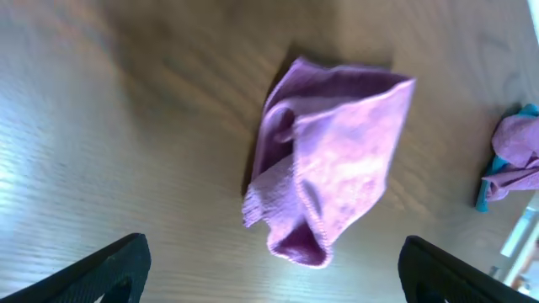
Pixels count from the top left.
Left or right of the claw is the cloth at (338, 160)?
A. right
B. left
A. right
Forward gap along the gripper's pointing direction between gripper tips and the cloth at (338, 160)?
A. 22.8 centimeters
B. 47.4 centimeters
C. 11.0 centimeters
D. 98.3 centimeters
C. 11.0 centimeters
